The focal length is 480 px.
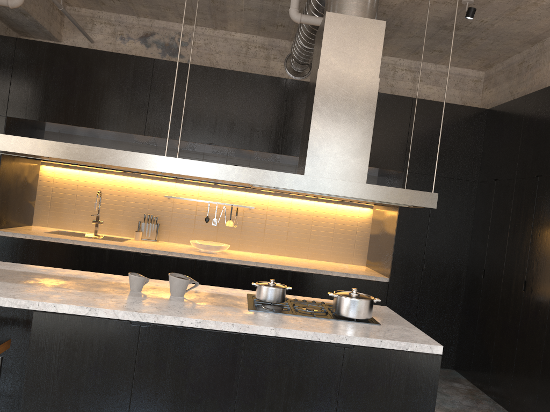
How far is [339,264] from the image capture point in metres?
6.19

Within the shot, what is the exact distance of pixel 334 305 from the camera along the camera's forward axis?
9.86 ft

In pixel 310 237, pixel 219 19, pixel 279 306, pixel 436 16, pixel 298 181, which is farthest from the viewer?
pixel 310 237

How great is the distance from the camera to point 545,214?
4.20 meters

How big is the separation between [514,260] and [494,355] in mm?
966

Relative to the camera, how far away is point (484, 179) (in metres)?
5.34

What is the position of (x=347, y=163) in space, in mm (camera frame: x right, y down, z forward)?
(435, -255, 2845)

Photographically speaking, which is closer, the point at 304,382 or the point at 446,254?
the point at 304,382

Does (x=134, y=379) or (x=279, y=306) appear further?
(x=279, y=306)

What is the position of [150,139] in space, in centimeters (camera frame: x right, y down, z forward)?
(-145, -77, 552)

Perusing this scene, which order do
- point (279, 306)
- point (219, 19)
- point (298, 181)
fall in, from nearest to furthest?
1. point (298, 181)
2. point (279, 306)
3. point (219, 19)

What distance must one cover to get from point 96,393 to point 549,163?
13.3 feet

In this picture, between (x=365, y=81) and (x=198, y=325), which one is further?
(x=365, y=81)

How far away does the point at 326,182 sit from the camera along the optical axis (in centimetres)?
277

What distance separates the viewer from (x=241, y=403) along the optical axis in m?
2.52

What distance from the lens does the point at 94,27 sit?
612 cm

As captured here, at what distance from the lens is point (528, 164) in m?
4.54

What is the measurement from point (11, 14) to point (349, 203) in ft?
15.0

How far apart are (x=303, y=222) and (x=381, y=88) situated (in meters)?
2.09

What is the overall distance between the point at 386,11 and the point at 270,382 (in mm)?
4094

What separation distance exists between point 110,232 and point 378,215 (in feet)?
11.3

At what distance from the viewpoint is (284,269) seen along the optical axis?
17.5 feet

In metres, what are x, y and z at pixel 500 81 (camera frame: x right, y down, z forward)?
(2.87, -1.58, 6.05)
